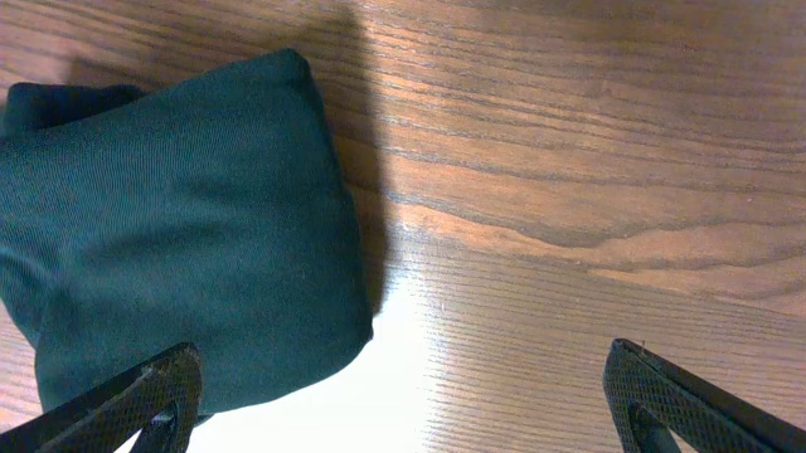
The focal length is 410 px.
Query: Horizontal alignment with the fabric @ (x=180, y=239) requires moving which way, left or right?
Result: I'm going with left.
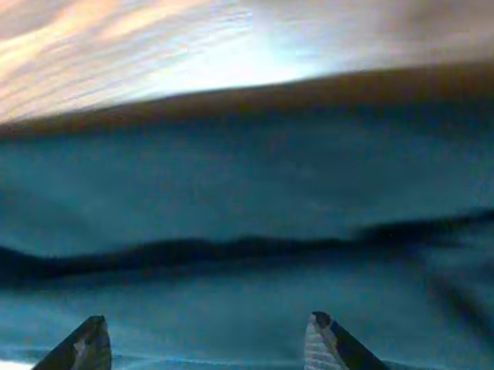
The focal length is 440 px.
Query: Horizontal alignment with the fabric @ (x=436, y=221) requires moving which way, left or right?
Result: I'm going with right.
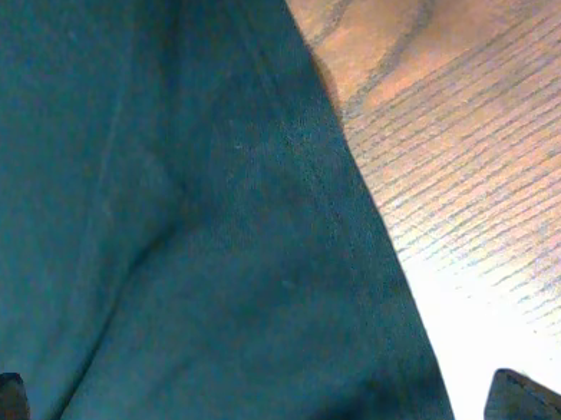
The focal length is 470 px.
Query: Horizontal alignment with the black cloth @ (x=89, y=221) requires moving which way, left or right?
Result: I'm going with left.
